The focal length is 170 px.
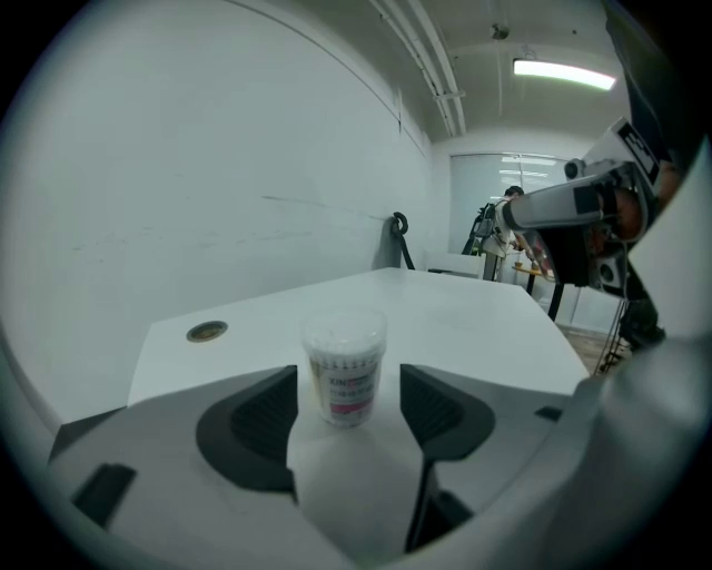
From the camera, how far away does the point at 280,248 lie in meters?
0.642

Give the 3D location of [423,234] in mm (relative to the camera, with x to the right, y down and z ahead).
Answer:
(910, -687, 2104)

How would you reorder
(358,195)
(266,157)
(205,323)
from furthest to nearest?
1. (358,195)
2. (266,157)
3. (205,323)

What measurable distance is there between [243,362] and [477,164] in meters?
3.279

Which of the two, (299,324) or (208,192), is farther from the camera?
(208,192)

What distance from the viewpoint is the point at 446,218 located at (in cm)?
233.7

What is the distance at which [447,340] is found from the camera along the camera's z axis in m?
0.207

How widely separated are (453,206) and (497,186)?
761 mm

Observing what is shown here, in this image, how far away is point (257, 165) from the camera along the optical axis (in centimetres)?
48.8

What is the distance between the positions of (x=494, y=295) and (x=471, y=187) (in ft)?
8.599

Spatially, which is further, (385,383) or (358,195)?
(358,195)

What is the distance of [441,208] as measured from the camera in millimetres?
2341

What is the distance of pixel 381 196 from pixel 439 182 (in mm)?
1846

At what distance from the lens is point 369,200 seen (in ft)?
3.525

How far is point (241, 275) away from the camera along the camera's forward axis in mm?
535

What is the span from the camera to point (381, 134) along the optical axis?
1.044 metres

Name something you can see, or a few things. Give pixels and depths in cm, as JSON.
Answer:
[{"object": "container", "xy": [346, 369], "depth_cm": 8.6}]

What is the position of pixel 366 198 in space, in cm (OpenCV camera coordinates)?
(7.6, -57.8, 104.0)
